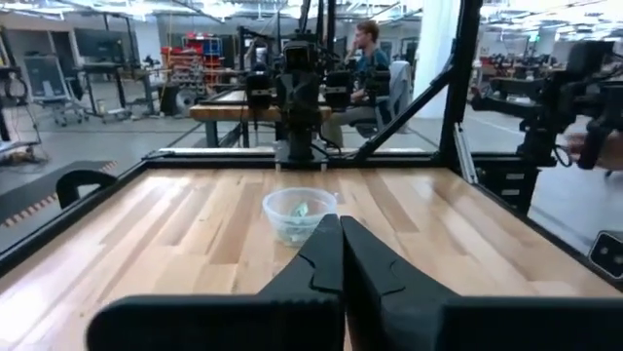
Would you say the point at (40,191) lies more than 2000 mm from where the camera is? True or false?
True.
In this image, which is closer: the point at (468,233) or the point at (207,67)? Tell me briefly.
the point at (468,233)
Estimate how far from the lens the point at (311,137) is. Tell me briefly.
Estimated at 756 mm.
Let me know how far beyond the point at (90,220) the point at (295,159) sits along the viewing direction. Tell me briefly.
Around 244 mm, I think.
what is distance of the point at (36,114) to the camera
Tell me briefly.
Around 3851 mm.
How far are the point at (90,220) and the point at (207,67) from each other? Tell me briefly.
3916 mm
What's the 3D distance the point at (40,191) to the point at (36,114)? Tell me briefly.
Approximately 2062 mm.
